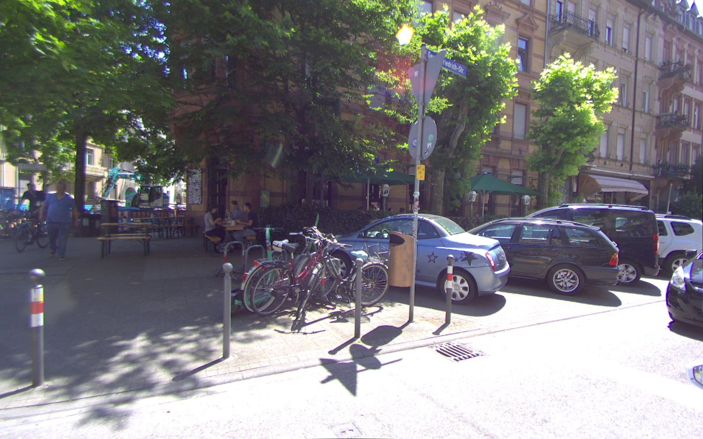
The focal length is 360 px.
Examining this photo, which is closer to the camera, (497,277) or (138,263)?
(497,277)

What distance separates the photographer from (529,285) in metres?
7.75

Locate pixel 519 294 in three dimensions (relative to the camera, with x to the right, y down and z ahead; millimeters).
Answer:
(3153, 1320, 6875)

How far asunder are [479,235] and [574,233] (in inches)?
96.0

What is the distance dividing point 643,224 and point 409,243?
23.3 ft

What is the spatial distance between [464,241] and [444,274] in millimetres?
688

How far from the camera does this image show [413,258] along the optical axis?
488 centimetres

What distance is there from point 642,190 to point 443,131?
2797 cm

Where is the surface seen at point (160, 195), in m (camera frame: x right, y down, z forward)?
(-16.45, -2.15, 30.54)

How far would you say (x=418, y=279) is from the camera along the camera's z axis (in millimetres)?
4904

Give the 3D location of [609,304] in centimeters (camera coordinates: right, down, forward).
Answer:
(453, 141, 639)

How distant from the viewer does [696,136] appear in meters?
31.6

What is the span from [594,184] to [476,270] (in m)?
21.1

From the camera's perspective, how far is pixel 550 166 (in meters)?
16.2

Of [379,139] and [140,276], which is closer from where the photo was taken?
[140,276]

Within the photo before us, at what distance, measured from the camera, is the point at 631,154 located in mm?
26325

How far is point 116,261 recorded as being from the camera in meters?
8.31

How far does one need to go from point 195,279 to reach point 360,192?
391 inches

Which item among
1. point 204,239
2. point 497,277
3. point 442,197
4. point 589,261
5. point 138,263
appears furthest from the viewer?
point 442,197

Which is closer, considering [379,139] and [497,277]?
[497,277]

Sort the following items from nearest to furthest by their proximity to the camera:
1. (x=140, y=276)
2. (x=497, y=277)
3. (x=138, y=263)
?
(x=497, y=277) < (x=140, y=276) < (x=138, y=263)

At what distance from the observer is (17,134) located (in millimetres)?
25028

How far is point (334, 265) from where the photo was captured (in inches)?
198
